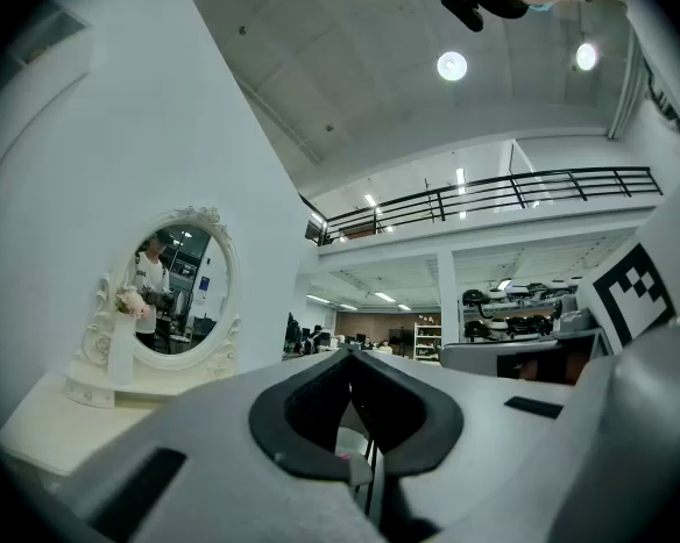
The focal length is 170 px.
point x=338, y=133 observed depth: 374.5 centimetres
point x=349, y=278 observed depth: 449.1 centimetres
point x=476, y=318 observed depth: 199.3 centimetres
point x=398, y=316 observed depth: 645.6 centimetres
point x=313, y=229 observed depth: 385.2 centimetres
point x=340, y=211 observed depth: 561.4 centimetres
